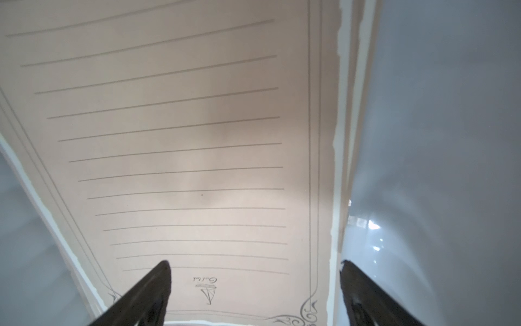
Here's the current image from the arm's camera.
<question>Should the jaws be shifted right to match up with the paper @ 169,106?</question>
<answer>no</answer>
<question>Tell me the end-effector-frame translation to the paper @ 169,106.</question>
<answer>left 4.5 cm; up 7.0 cm; forward 3.3 cm</answer>
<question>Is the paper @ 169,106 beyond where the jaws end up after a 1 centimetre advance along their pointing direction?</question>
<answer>yes</answer>
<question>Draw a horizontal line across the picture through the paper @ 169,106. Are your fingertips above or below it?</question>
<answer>below</answer>
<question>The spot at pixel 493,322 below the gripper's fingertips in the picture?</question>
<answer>yes</answer>
